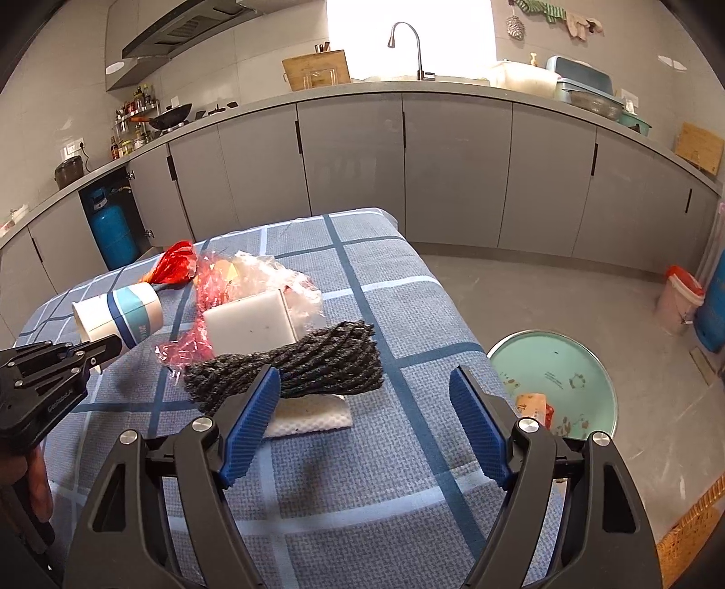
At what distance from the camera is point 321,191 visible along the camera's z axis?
1.157 meters

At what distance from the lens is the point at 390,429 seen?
0.170 metres

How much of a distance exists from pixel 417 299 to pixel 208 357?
0.647ft

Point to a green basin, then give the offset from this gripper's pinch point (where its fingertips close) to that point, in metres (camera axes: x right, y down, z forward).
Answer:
[557,376], offset (0.316, 0.092, 0.234)

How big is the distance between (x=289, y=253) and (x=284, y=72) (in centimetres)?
161.7

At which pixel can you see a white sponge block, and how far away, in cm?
(248,324), 16.6 cm

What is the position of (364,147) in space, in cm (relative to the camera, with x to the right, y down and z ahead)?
(0.3, -59.5, 100.2)

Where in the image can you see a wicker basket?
(688, 544)

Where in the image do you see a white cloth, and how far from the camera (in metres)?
(312, 415), 0.169 metres

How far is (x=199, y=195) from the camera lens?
1275 millimetres

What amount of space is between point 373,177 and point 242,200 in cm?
67.1

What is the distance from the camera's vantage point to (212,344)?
164 millimetres

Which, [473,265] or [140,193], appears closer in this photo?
[473,265]

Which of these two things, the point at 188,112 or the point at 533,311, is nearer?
the point at 533,311

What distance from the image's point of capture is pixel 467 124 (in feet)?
2.795

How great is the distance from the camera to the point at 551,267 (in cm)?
113.4

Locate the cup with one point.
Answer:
[122,313]

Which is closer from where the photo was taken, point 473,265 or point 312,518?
point 312,518

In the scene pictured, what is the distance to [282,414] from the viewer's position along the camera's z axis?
167mm

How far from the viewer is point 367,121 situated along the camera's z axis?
0.928 meters

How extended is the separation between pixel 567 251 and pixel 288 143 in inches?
53.41

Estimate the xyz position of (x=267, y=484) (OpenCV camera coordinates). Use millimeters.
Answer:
(-60, 117, 140)
